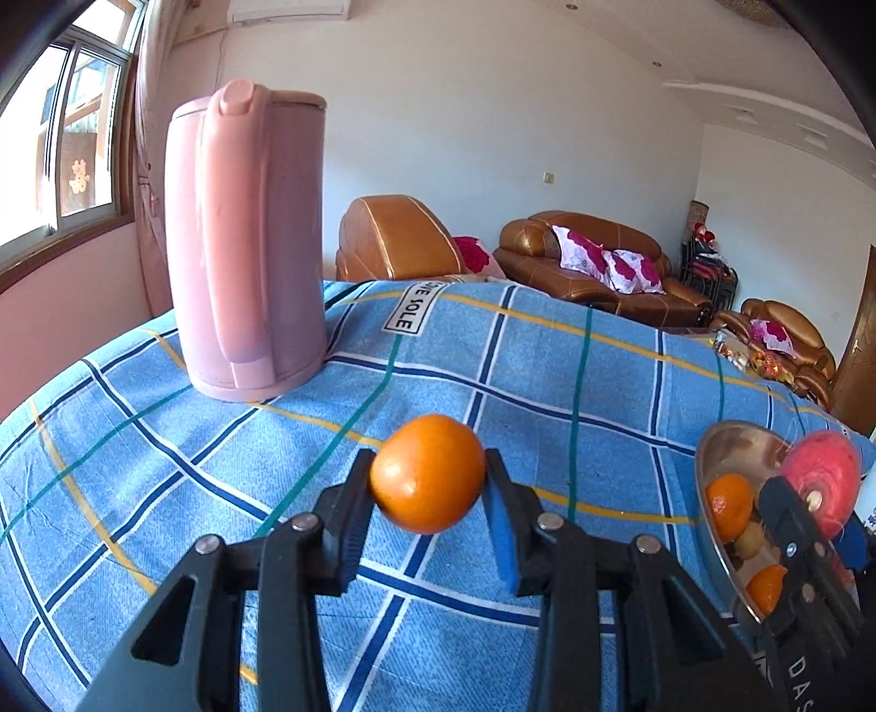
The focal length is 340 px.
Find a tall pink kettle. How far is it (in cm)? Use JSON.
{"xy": [245, 149], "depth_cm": 10.5}
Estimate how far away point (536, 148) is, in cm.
213.7
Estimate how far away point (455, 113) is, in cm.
184.8
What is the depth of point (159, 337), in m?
0.253
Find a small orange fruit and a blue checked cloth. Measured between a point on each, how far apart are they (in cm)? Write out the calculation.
Small orange fruit: pixel (430, 470), depth ≈ 9.3 cm
Blue checked cloth: pixel (159, 465), depth ≈ 16.2 cm
Gap in the image plane ≈ 18.1 cm
Depth gap = 16.2 - 9.3 = 6.9 cm
Total distance = sqrt(gap in the image plane^2 + depth gap^2) = sqrt(18.1^2 + 6.9^2) = 19.4 cm
